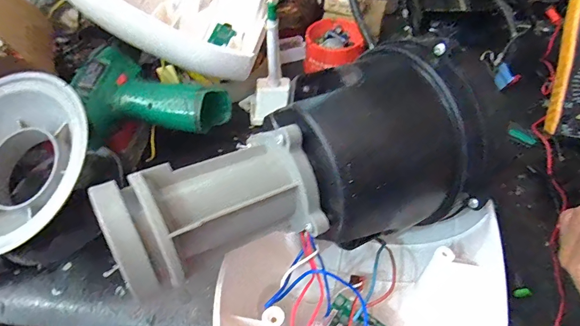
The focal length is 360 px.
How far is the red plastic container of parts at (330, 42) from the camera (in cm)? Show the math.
Endpoints: (305, 45), (365, 45)
Physical span ≈ 8.3 cm
Span in the image = 365 − 305 = 60 px
Distance from the camera = focal length × physical span ÷ span in the image = 360 × 8.3 ÷ 60 = 49.8 cm
